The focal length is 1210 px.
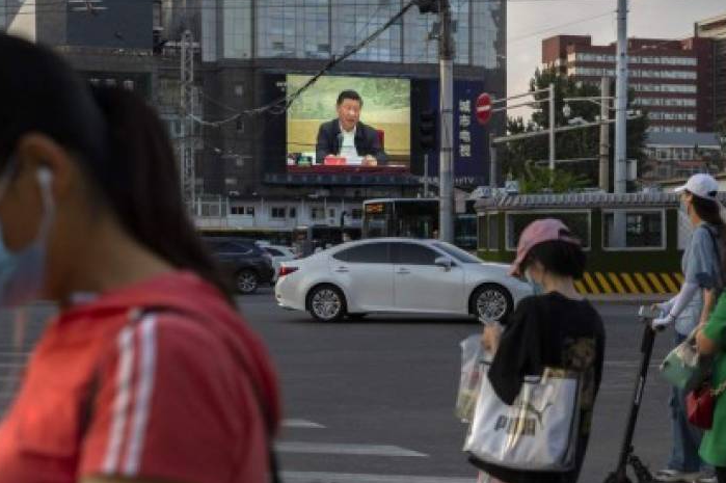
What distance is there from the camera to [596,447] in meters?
9.06

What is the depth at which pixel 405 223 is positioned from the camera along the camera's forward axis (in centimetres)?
4819

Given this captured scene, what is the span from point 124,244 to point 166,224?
0.28 feet

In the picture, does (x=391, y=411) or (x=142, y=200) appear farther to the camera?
(x=391, y=411)

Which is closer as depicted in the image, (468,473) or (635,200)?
(468,473)

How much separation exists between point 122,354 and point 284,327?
61.6ft

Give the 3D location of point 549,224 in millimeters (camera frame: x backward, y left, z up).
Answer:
(-4803, -735, 65)

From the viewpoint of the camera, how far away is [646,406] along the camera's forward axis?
1127cm

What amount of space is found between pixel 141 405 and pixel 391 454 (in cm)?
726

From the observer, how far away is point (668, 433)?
32.0 ft

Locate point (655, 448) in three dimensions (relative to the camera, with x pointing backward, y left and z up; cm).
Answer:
(-914, -220, -155)

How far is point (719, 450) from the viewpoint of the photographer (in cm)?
517

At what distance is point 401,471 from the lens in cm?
788

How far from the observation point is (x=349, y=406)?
10926mm

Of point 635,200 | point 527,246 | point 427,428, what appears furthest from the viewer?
point 635,200

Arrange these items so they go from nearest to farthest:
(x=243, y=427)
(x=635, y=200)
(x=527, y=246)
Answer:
(x=243, y=427) → (x=527, y=246) → (x=635, y=200)

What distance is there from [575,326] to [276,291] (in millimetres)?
17622

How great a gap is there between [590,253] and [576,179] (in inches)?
1357

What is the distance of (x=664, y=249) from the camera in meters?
30.2

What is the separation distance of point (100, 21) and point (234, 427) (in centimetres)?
8057

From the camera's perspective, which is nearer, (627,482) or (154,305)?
(154,305)

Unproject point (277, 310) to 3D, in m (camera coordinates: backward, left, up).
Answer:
(-24.95, 1.75, -1.41)

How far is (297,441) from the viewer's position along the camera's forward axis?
8.87m
